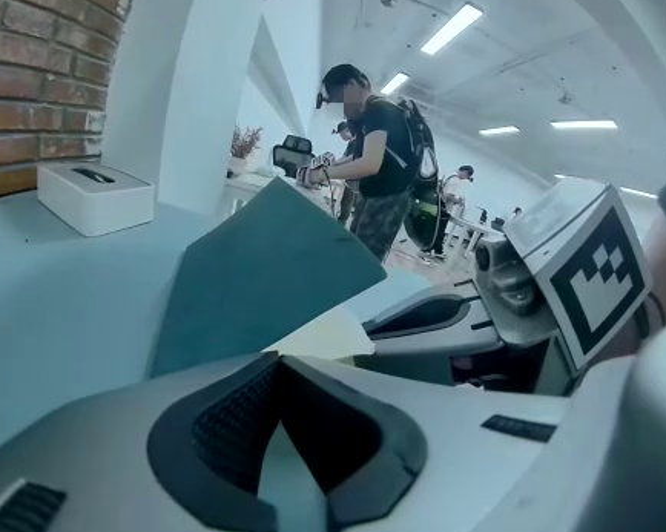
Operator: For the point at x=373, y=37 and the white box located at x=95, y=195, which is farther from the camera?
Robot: The more distant is the point at x=373, y=37.
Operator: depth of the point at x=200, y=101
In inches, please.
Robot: Somewhere near 17.2 in.
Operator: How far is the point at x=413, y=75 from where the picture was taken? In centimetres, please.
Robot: Roughly 362.4 cm from the viewpoint.
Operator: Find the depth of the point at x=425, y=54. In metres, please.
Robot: Its depth is about 2.795 m.
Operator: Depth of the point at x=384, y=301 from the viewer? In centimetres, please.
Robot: 32.6 cm.
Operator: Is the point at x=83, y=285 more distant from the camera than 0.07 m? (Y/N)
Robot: Y
